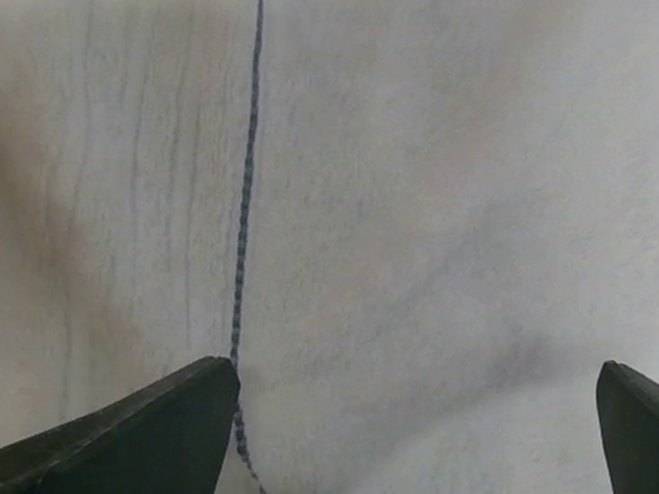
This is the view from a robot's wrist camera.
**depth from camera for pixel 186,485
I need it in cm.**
12.6

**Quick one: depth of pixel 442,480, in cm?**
18.9

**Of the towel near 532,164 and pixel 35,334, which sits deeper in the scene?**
towel near 532,164

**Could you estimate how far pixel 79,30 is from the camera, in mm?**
178

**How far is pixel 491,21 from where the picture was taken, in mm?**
199

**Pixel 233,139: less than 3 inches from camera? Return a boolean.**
false

